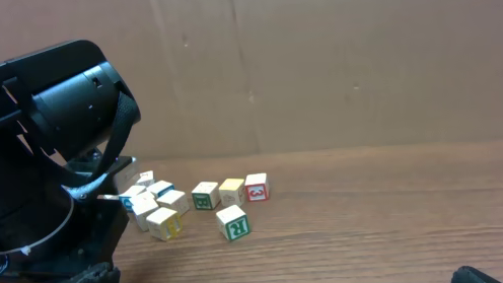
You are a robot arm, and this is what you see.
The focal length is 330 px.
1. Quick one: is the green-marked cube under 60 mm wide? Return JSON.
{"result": true}
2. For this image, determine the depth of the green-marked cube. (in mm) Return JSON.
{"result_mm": 406}
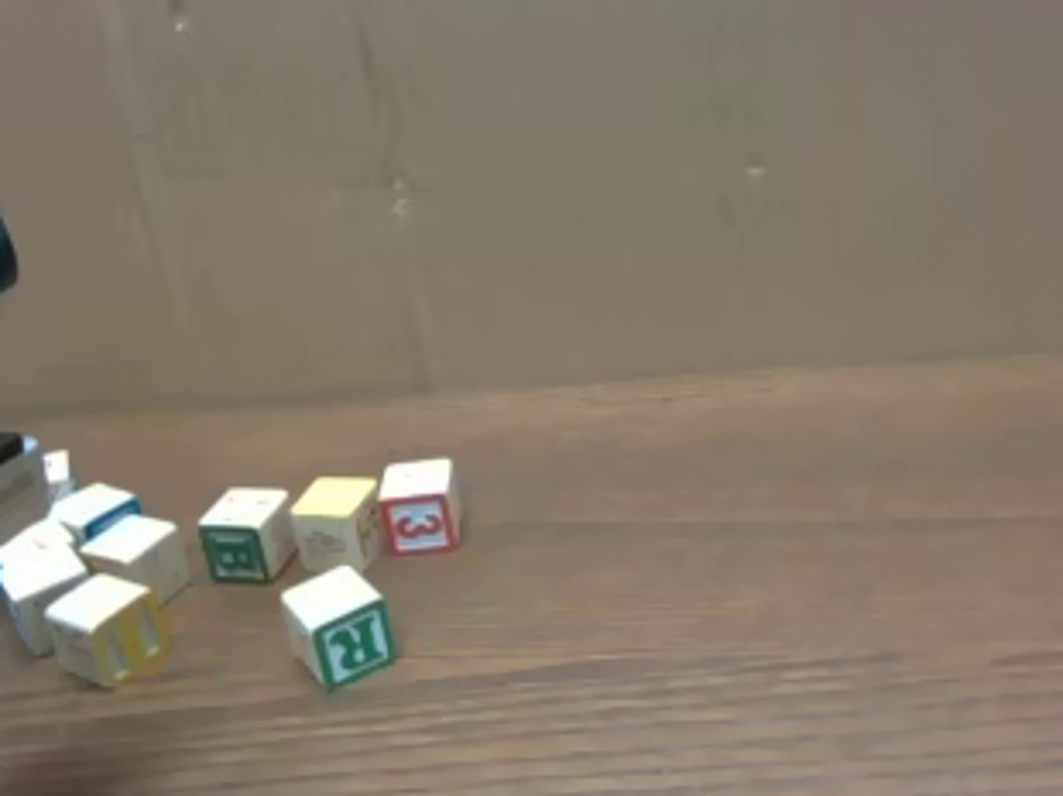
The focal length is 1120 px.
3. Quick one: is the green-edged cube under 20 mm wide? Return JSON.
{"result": false}
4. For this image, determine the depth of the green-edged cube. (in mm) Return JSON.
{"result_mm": 407}
